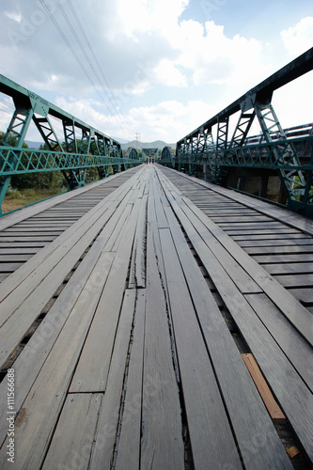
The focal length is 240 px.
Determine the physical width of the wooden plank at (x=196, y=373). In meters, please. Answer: 0.23 meters
